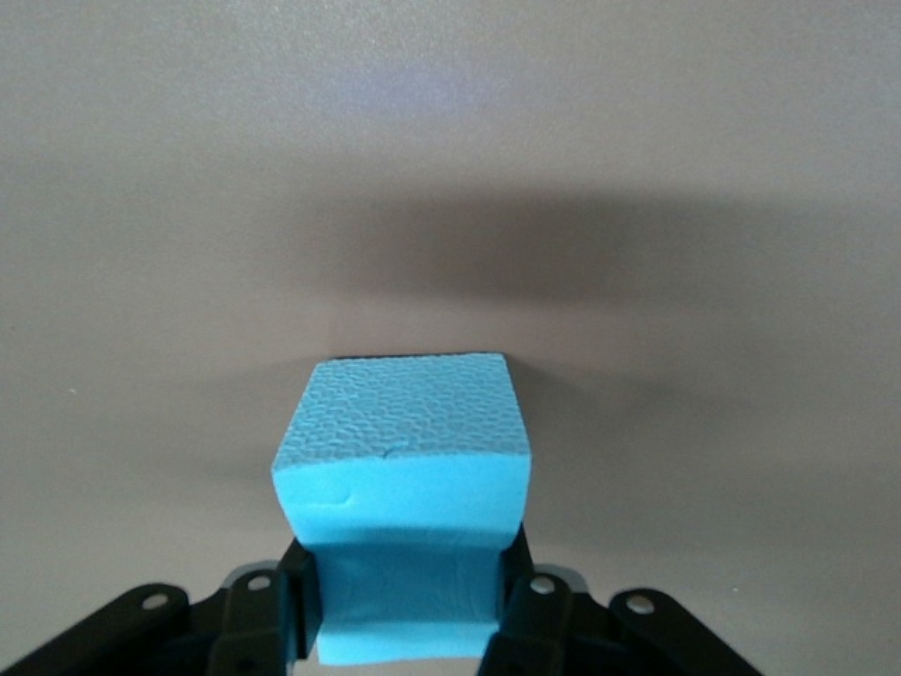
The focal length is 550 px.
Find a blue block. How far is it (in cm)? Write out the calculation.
Location: (401, 465)
Opposite edges: (287, 514), (524, 503)
Apparent span = sqrt((524 - 287)^2 + (514 - 503)^2) = 237 px
True span: about 5.5 cm
Distance from the camera = focal length * true span / apparent span = 550 * 5.5 / 237 = 12.8 cm
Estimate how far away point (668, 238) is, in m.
0.166
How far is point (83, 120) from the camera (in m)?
0.159
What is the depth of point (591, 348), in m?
0.181
